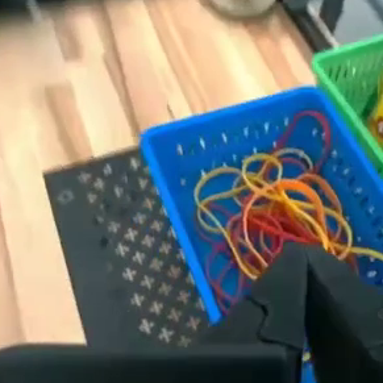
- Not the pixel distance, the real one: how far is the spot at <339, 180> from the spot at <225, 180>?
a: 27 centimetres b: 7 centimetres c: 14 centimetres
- b
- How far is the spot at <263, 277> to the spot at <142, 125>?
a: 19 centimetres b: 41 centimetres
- b
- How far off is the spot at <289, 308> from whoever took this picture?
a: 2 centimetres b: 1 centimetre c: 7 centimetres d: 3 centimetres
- c
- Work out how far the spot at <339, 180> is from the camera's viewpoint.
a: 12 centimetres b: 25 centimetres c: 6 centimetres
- b
